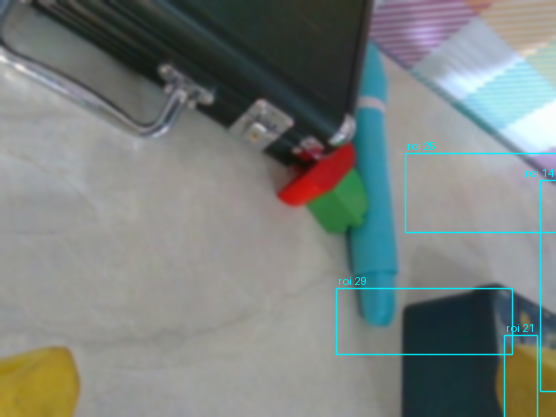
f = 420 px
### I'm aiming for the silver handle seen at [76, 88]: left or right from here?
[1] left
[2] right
[1] left

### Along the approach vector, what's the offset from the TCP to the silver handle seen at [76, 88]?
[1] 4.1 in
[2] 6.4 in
[2] 6.4 in

